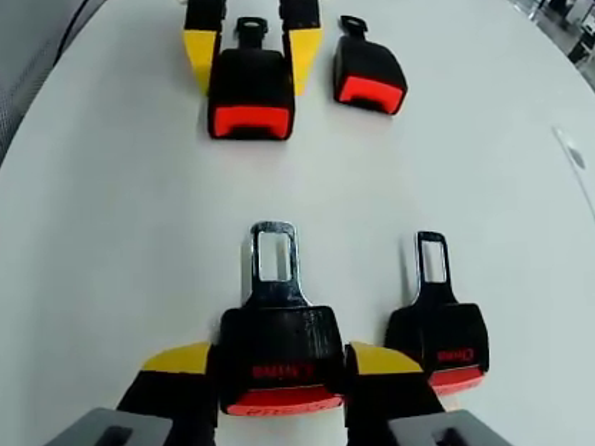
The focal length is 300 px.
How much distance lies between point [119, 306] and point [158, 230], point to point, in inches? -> Close to 1.7 in.
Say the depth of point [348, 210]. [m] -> 0.169 m from the camera.
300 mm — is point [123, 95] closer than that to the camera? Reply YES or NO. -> YES
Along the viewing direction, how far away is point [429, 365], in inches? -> It's roughly 4.5 in from the lens.
